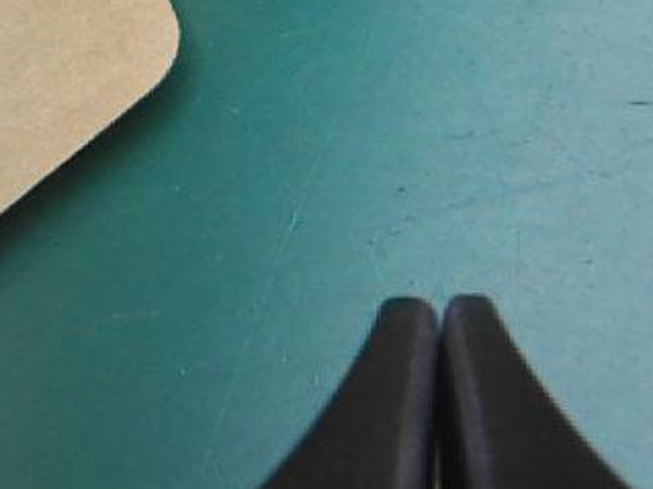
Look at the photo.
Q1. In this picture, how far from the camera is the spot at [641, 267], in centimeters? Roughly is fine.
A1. The depth is 24 centimeters.

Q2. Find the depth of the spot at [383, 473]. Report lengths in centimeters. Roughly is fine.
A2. 8 centimeters, roughly.

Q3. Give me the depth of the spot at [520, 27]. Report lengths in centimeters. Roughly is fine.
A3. It's about 26 centimeters away.

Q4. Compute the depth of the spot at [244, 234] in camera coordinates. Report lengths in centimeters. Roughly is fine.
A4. Depth: 25 centimeters.

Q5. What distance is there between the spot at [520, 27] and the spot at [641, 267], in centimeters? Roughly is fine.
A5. Straight line: 7 centimeters.

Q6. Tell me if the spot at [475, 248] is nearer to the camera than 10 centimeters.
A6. No

